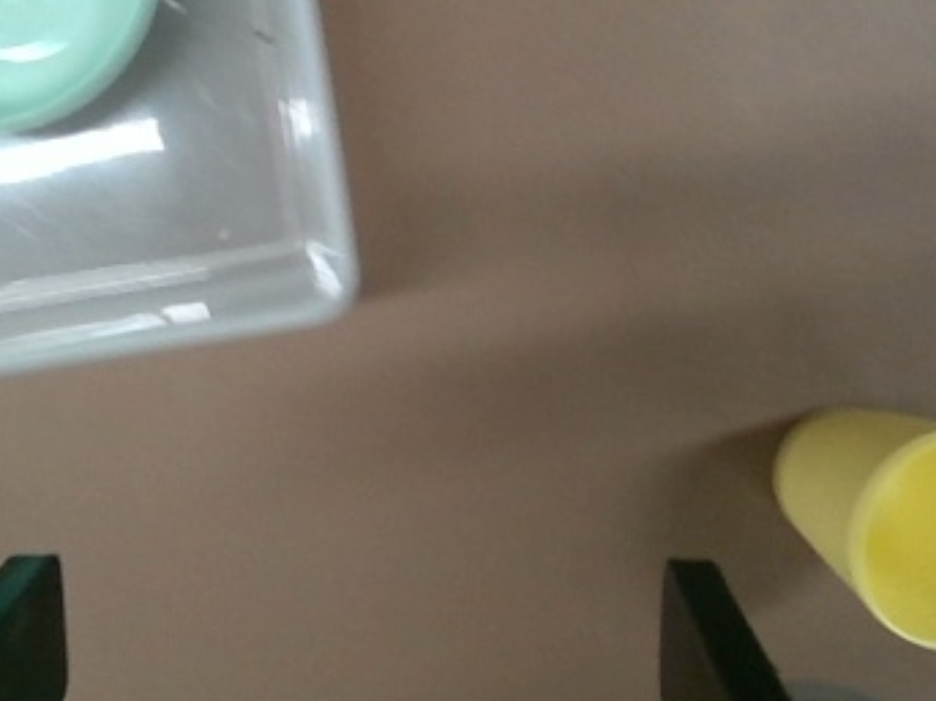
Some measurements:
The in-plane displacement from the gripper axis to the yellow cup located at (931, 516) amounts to 8.1in to the right and 2.8in down.
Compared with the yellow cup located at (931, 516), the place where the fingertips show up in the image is lower.
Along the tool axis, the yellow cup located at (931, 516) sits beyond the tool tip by 9.4in.
